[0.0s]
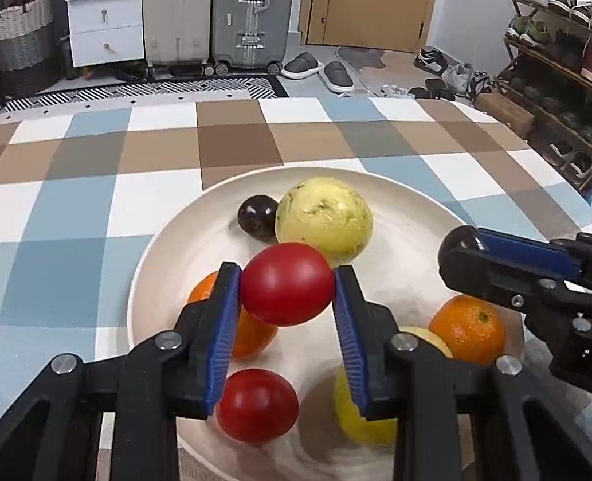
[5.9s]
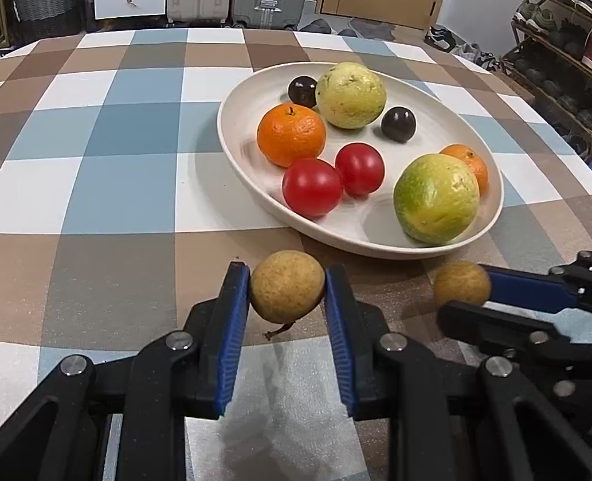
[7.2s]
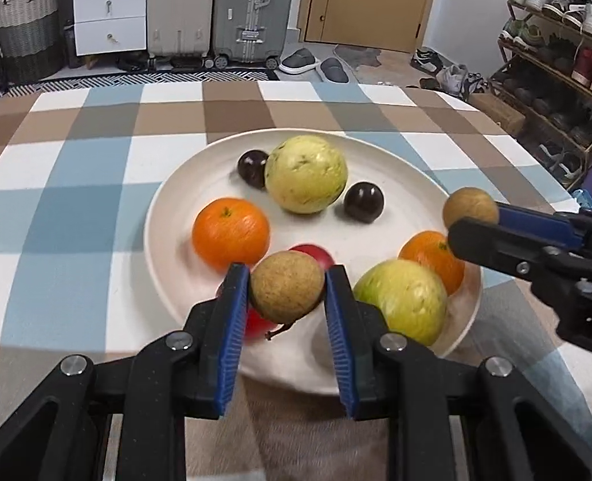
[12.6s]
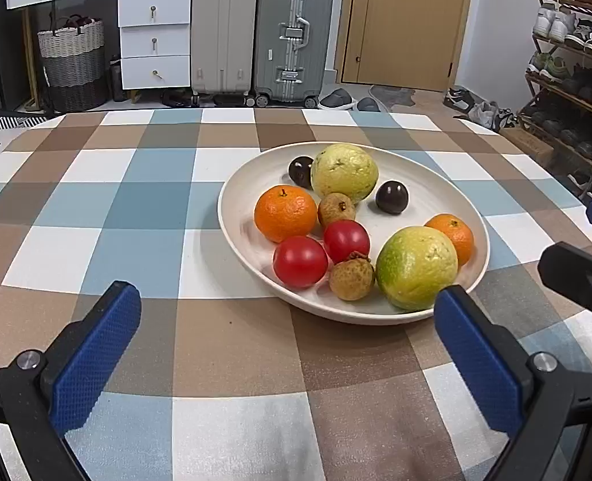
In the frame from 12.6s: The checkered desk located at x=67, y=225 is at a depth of 23 cm.
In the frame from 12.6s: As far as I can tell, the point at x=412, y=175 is 31 cm from the camera.
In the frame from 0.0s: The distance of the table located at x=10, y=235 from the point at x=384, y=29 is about 273 cm.
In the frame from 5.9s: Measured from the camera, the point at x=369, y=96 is 22 cm away.
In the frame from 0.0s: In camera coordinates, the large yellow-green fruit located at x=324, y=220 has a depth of 17 cm.
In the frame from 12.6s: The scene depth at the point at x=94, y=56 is 143 cm.
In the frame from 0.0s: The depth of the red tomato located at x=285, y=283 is 11 cm.
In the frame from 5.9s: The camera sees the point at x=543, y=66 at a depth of 131 cm.
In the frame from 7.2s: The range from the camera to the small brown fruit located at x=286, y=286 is 11 cm.
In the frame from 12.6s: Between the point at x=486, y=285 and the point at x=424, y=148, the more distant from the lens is the point at x=424, y=148.
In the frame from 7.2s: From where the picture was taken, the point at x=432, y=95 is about 45 cm away.
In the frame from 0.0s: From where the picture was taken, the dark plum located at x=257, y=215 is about 20 cm away.
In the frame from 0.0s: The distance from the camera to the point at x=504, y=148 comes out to 35 cm.
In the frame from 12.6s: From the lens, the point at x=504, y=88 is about 203 cm away.
